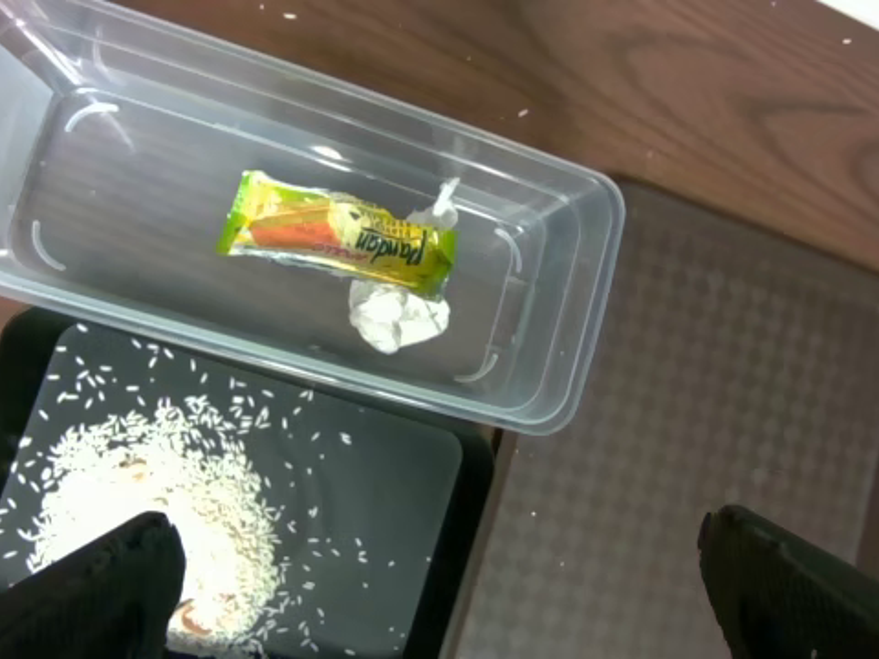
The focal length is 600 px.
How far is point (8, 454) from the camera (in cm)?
33.1
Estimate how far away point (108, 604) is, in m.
0.076
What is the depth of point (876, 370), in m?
0.437
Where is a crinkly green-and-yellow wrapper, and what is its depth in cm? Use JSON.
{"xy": [295, 226], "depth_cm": 33.6}
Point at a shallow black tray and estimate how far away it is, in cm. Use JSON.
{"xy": [385, 621], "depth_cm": 36.7}
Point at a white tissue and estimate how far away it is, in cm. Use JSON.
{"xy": [398, 319], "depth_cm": 34.4}
